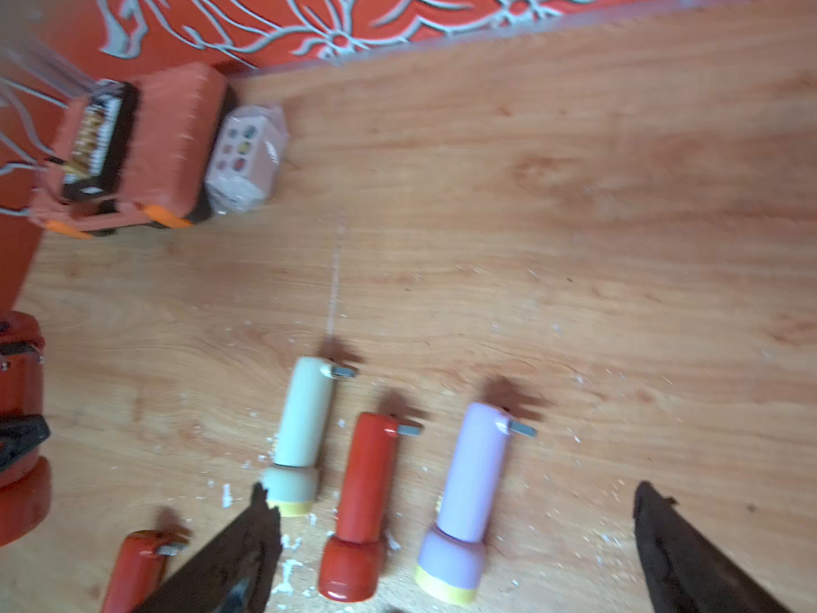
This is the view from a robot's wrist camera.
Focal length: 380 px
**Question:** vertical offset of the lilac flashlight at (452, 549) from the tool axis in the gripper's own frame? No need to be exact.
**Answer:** down by 0.17 meters

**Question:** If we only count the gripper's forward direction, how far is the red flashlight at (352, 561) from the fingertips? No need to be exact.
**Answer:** around 0.11 meters

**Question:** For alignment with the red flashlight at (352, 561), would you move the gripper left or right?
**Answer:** left

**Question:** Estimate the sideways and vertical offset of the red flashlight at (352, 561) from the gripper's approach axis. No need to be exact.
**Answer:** left by 0.08 meters, down by 0.19 meters

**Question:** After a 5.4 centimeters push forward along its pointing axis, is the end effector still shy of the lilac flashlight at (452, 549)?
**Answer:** yes

